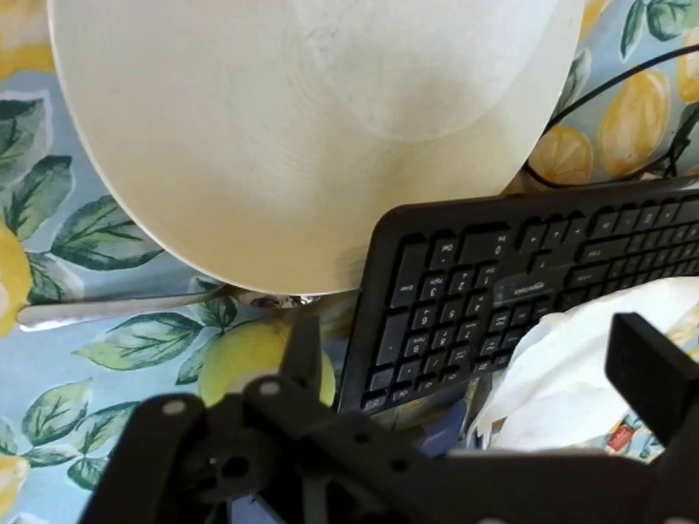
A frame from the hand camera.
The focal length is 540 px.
The estimated depth of the point at (200,165) from the camera is 211 mm.
The estimated depth of the white plate located at (305,145) from the camera is 236 mm.
The estimated depth of the keyboard located at (461,298) from the camera is 289 mm.
The estimated depth of the yellow-green ball located at (235,357) from the camera is 237 mm.
